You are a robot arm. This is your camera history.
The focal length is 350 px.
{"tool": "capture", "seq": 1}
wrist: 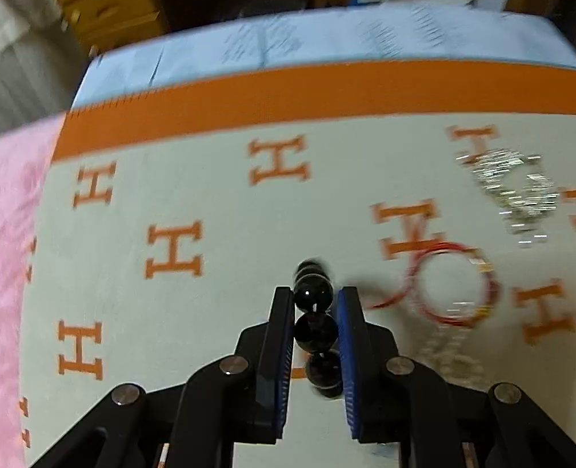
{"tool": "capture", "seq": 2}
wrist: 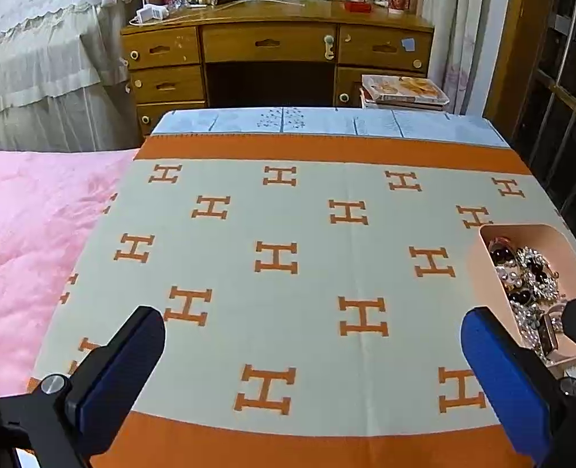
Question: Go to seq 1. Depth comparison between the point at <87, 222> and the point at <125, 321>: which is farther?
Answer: point at <87, 222>

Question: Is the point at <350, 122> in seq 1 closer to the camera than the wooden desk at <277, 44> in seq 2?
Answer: yes

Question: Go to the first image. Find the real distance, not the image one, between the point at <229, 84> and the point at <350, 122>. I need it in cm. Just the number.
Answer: 12.9

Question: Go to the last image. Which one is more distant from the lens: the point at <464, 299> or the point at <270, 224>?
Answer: point at <270, 224>

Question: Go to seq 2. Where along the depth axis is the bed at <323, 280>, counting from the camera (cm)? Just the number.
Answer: 35.6

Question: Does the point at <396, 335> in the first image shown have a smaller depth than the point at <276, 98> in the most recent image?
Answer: yes

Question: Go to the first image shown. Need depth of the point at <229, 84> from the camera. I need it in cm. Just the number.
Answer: 32.2

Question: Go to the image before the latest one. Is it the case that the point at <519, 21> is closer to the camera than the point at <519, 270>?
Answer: no

